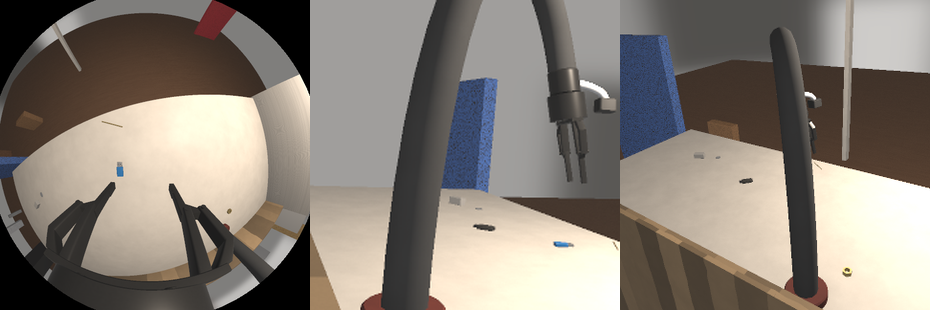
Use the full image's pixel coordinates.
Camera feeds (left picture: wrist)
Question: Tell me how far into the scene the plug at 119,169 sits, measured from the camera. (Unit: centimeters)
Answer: about 23.9 centimeters

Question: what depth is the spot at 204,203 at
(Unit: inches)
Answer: about 11.0 inches

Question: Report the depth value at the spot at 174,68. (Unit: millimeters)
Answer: about 953 millimeters

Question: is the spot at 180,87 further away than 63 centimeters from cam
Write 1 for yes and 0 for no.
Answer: 1

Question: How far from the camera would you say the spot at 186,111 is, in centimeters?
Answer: about 27.2 centimeters

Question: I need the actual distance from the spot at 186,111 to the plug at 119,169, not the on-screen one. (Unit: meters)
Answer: about 0.244 meters

